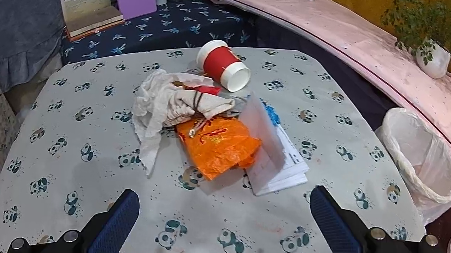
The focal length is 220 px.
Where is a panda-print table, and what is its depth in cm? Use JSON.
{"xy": [86, 179], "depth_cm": 24.3}
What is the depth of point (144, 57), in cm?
46.0
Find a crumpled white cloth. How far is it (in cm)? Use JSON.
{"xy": [169, 105], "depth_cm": 27.3}
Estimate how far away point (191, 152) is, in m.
0.246
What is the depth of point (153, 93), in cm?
25.9
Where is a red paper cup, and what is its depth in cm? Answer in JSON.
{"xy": [222, 65], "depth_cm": 36.0}
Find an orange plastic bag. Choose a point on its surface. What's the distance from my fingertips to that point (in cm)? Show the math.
Where the fingertips would meet: at (222, 182), depth ≈ 13.1 cm
Orange plastic bag: at (222, 145), depth ≈ 23.7 cm
Ahead = object depth - fingertip depth = 23.7 - 13.1 = 10.6 cm
Right of the fingertips ≈ -0.1 cm
Down from the fingertips ≈ -1.3 cm
Distance = √(ahead² + right² + down²) = √(10.6² + (-0.1)² + (-1.3)²) = 10.7 cm
